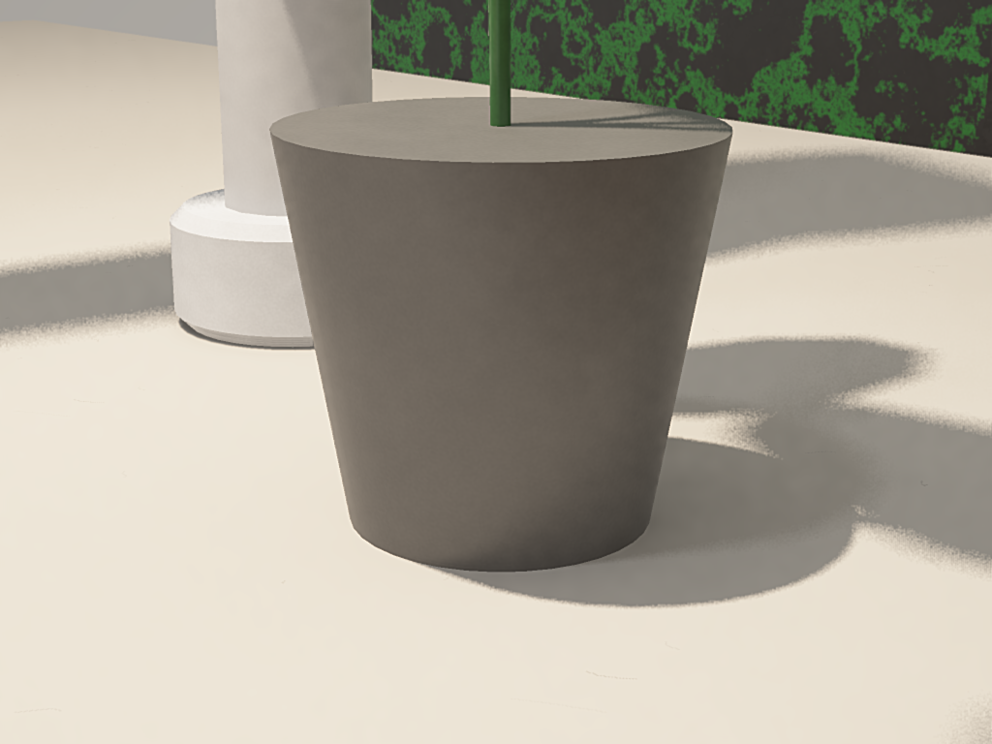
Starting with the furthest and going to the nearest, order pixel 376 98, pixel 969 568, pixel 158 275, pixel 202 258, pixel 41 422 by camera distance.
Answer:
1. pixel 376 98
2. pixel 158 275
3. pixel 202 258
4. pixel 41 422
5. pixel 969 568

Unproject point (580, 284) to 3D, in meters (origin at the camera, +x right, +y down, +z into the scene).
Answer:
(0.015, -0.015, 0.279)

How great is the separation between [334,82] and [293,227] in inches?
6.07

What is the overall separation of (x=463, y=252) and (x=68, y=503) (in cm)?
11.5

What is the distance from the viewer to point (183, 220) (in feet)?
1.499

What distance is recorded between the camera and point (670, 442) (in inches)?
14.72

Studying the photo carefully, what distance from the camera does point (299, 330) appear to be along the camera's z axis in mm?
446

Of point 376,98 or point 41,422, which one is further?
point 376,98

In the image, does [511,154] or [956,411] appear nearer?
[511,154]

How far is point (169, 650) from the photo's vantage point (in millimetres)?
271

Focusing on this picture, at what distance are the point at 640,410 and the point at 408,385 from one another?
0.045 metres

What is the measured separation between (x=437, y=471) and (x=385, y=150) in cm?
6.0

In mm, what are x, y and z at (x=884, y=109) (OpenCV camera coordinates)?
(848, -572, 3484)

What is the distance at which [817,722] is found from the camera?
0.248 m

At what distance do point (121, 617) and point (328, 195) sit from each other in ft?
0.273

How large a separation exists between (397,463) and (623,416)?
43 millimetres

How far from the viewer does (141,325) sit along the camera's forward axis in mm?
473

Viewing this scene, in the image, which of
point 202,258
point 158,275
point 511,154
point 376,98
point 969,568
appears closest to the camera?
point 511,154

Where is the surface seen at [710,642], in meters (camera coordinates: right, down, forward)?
(0.037, 0.046, 0.274)

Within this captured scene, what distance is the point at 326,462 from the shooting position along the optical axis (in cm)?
36.0

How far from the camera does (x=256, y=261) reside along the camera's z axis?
17.35 inches

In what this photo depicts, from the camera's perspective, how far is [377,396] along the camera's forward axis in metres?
0.295
